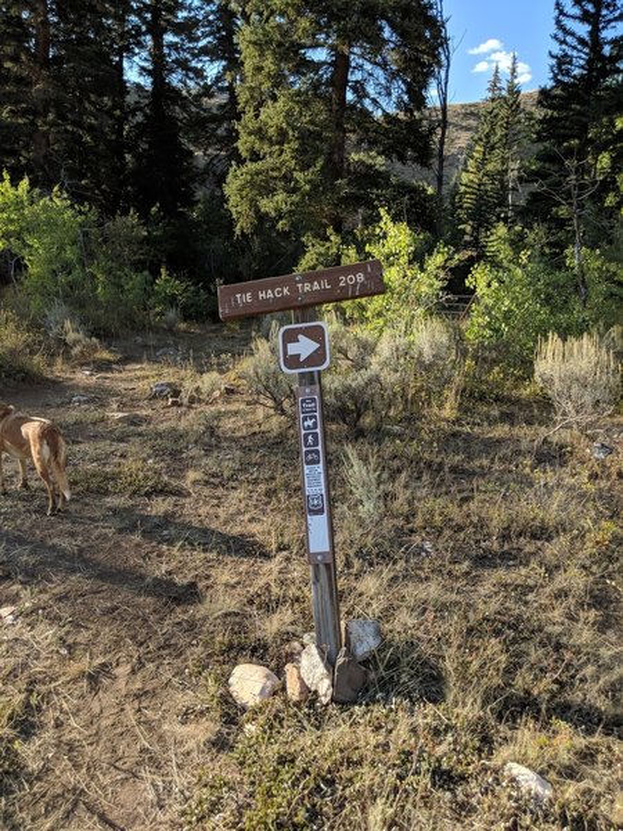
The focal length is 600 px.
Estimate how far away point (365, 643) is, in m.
3.191
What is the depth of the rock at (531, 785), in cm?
247.1
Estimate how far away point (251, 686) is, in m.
3.047
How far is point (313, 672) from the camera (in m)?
3.014
